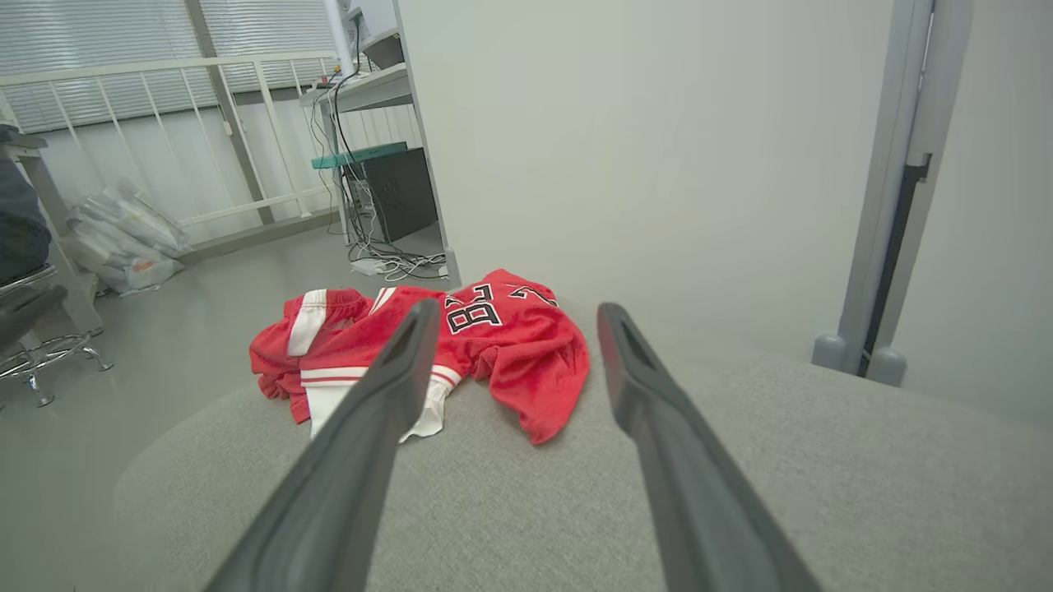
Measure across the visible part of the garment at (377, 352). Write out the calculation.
True size ≈ 32.0 cm
Opposite edges: (250, 348), (588, 359)
Size in the image = √((588 - 250)² + (359 - 348)²) = 338 px
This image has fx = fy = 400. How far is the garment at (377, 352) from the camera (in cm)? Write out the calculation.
Distance from the camera = focal length · true size / size in the image = 400 · 32.0 / 338 = 37.9 cm
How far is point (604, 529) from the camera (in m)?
0.23
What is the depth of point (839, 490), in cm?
23.2
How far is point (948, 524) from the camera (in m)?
0.20
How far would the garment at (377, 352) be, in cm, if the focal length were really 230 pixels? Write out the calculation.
Distance from the camera = focal length · true size / size in the image = 230 · 32.0 / 338 = 21.8 cm
